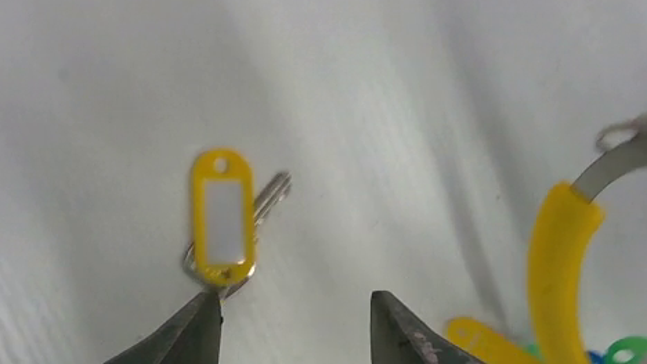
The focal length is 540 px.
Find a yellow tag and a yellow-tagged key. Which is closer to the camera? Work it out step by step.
Yellow tag: at (473, 337), depth ≈ 23.4 cm
Yellow-tagged key: at (224, 237), depth ≈ 19.8 cm
Compare the depths: 19.8 < 23.4
Closer: yellow-tagged key
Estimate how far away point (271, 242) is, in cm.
20.5
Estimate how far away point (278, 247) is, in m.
0.206
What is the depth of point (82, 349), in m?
0.180
